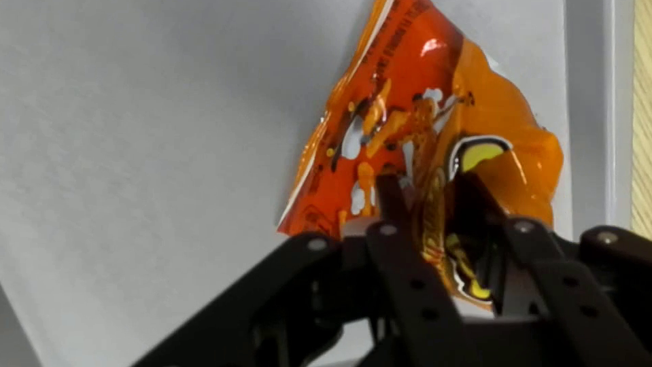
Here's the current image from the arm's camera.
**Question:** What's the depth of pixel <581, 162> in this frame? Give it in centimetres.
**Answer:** 22.1 cm

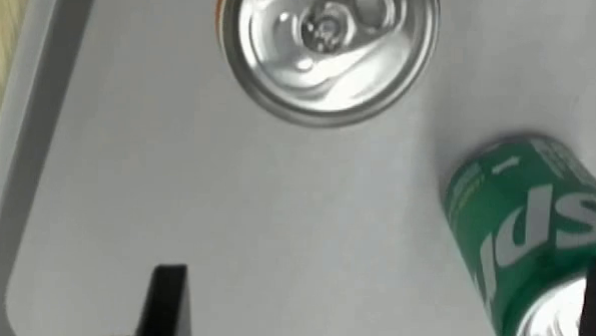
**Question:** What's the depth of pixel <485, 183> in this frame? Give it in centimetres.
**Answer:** 27.7 cm

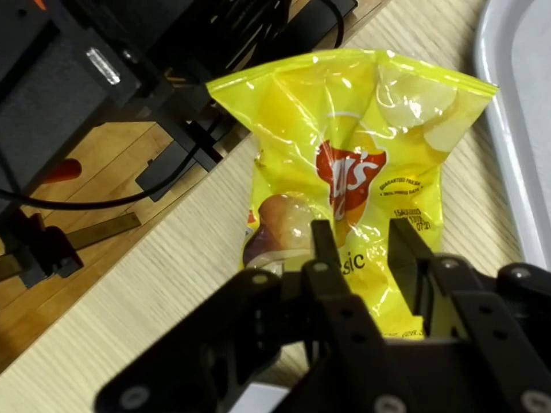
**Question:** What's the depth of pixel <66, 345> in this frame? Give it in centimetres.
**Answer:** 29.7 cm

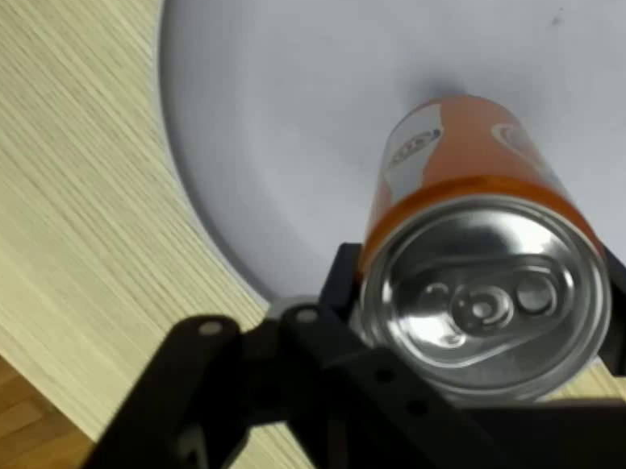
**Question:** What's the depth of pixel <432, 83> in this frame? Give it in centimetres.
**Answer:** 23.8 cm

